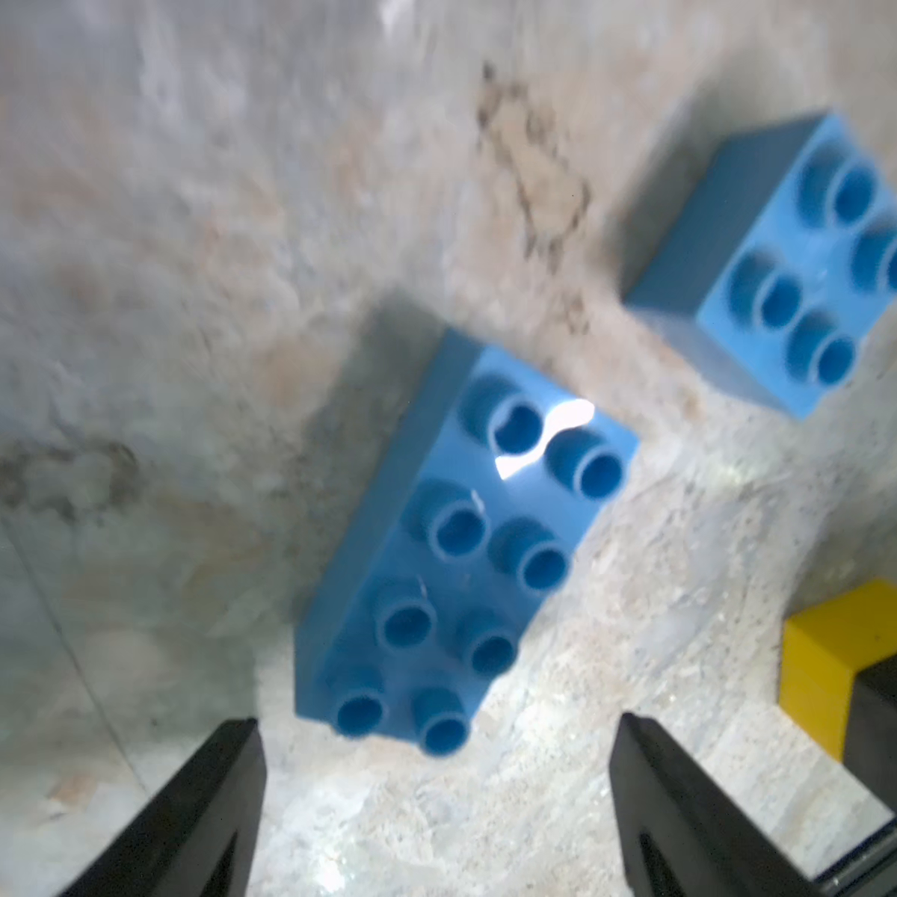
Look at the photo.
1. Would a stick that only spans the distance from the camera to the square blue brick seen at (790, 253) be long enough to touch the yellow brick seen at (870, 624) from the camera?
no
2. If I flick the yellow brick seen at (870, 624) sideways toward whichever left-or-right border of the image is farthest, does it go left or right?
left
3. Fill the blank with left or right so the sentence is incorrect for the camera view: 'The gripper is not to the ___ of the yellow brick seen at (870, 624).'
left
4. Which gripper side, left or right, should face away from the square blue brick seen at (790, 253) for a sideways push, as the camera sees it?
left
